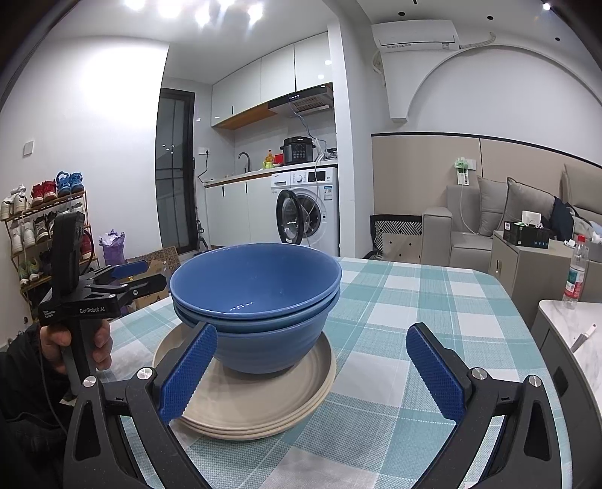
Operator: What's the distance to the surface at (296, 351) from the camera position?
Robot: 18.9 cm
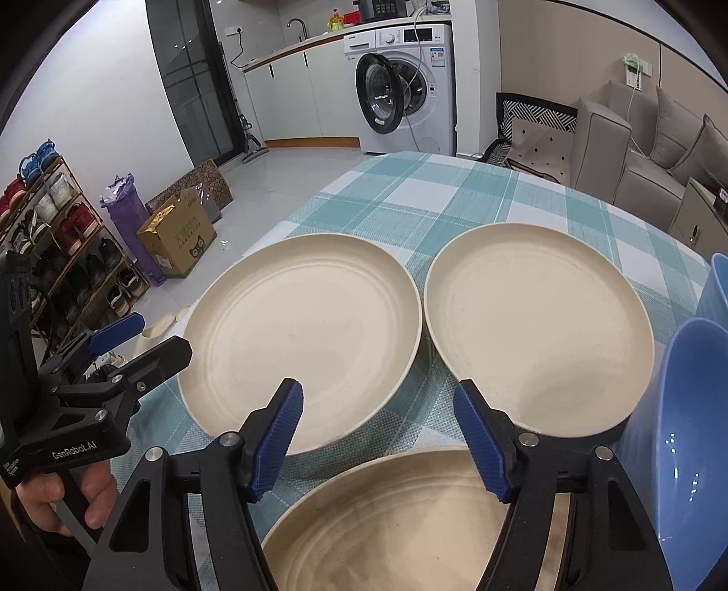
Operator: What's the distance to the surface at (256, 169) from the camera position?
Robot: 179.7 cm
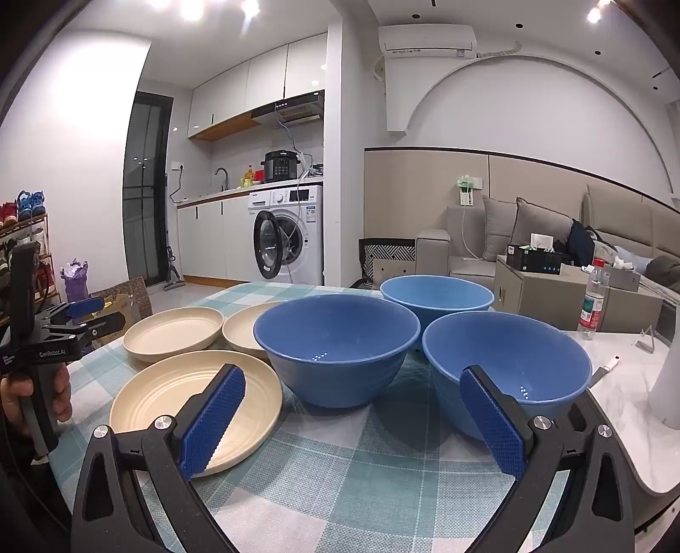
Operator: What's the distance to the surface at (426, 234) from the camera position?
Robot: 147.4 cm
